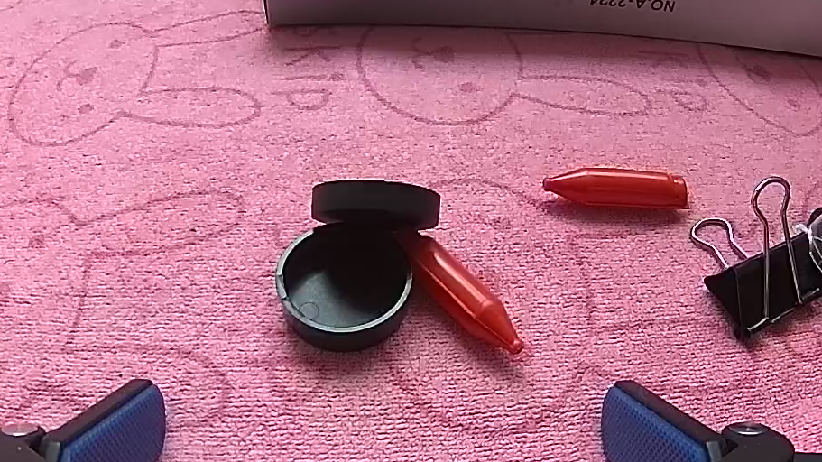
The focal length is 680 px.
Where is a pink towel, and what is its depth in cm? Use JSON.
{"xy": [32, 165], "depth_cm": 21.2}
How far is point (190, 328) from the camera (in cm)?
17.0
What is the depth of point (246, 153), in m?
0.215
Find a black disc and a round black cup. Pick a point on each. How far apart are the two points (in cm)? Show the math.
Black disc: pixel (376, 206), depth ≈ 16.7 cm
Round black cup: pixel (345, 293), depth ≈ 16.9 cm
Gap across the image ≈ 2.3 cm
Depth gap = 16.9 - 16.7 = 0.2 cm
Straight-line distance = sqrt(gap across the image^2 + depth gap^2) = sqrt(2.3^2 + 0.2^2) = 2.3 cm
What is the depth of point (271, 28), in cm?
26.5
